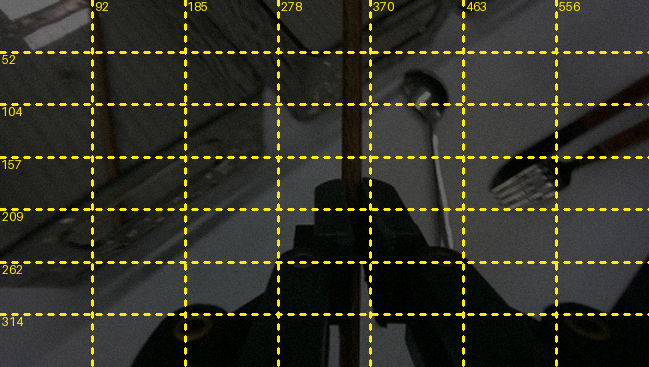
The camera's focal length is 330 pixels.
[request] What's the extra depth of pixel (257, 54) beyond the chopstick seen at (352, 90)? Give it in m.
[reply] approximately 0.139 metres
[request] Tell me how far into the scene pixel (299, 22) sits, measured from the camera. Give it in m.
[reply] approximately 0.271 metres
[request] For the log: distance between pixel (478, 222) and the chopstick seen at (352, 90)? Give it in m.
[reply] approximately 0.191 metres
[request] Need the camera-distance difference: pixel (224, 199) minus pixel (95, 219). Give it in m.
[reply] approximately 0.069 metres
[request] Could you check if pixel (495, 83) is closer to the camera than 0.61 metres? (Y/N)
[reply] Y
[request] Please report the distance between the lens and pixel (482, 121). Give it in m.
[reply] approximately 0.267 metres
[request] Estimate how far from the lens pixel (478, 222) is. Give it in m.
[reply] approximately 0.238 metres
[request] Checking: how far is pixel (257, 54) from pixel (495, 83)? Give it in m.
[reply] approximately 0.200 metres
